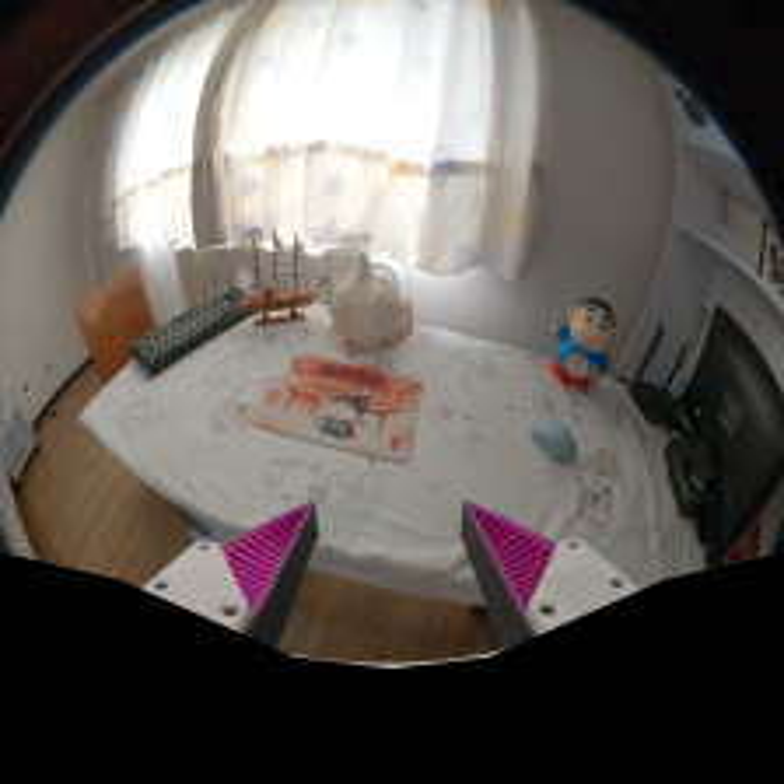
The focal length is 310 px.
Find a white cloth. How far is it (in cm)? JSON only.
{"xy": [211, 439], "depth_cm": 42.0}
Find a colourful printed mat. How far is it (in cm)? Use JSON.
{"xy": [334, 414], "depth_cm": 49.8}
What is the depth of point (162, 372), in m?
0.512
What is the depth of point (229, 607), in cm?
6.1
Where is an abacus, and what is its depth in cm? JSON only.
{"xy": [187, 330], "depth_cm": 56.7}
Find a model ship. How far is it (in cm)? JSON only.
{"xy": [281, 271], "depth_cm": 60.8}
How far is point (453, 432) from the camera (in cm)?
50.1
